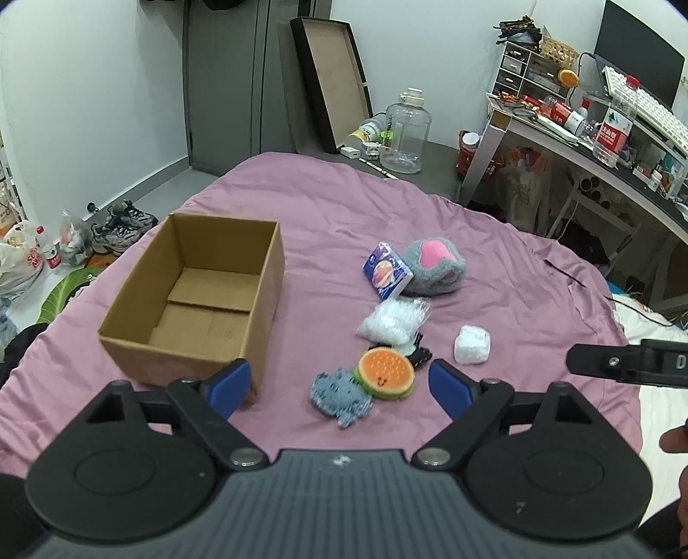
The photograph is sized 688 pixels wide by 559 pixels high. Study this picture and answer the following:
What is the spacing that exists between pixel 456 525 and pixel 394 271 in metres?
0.38

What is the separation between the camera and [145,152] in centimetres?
124.2

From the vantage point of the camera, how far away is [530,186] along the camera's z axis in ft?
2.64

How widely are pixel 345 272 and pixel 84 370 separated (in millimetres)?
389

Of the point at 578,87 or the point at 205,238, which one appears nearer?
the point at 205,238

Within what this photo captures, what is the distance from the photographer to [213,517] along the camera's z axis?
0.04 m

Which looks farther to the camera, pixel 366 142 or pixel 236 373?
pixel 366 142

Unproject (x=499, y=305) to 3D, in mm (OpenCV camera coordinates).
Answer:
(233, 29, 429)

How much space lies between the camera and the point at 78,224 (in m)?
0.90

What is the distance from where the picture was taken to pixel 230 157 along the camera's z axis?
1438mm

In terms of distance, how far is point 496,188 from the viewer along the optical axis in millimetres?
999

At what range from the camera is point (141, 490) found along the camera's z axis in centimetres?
4.2

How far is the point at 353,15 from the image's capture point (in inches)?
32.06

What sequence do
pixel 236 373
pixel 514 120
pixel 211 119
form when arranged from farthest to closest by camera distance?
1. pixel 211 119
2. pixel 514 120
3. pixel 236 373

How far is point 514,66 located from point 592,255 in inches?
26.41

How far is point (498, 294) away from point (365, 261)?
213 millimetres

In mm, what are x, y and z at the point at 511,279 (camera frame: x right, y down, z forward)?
(284, -11, 480)

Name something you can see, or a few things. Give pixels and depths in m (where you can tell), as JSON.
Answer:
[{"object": "empty open cardboard box", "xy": [198, 301], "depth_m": 0.385}, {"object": "leaning tray", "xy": [331, 78], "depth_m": 0.811}, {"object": "desk", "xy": [572, 142], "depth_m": 0.476}, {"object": "clear plastic bag", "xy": [394, 320]}, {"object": "white wad", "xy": [472, 345], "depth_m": 0.349}, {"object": "burger toy", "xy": [386, 373], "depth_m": 0.311}]
